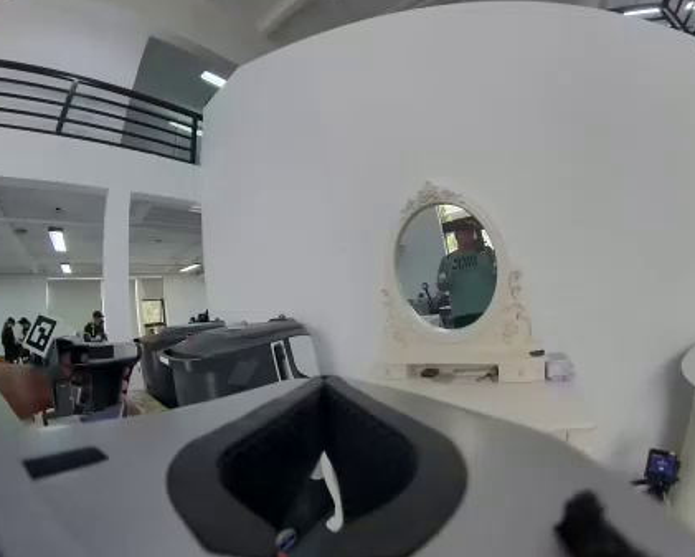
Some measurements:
In this image, the depth of the table at <519, 404> is roughly 68.6 cm.
Seen from the camera, the point at <469, 126> lies at a depth of 96.6 cm.
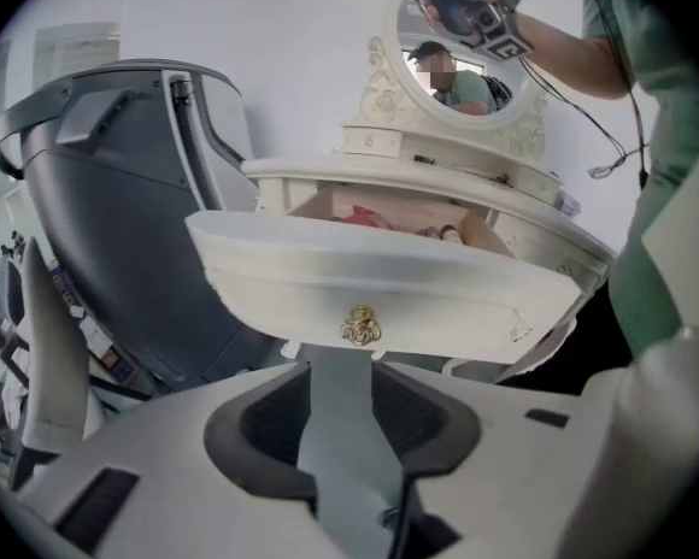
In this image, the depth of the point at <429, 229> is roughly 37.7 cm.
Seen from the camera, the point at <328, 146> lies at a depth of 57.7 cm.
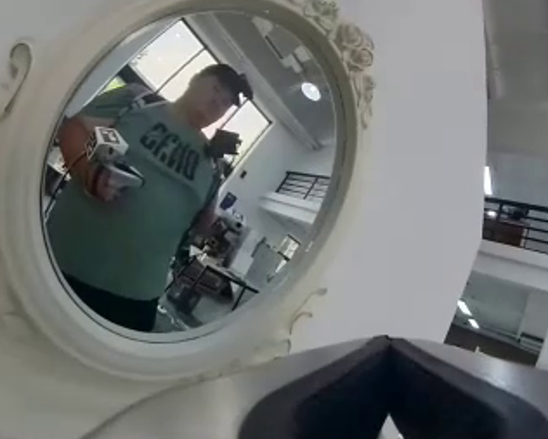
In this image, the depth of the point at <522, 127> is roughly 353.4 cm.
Seen from the camera, the point at <495, 247> lies at a depth of 277.6 cm.
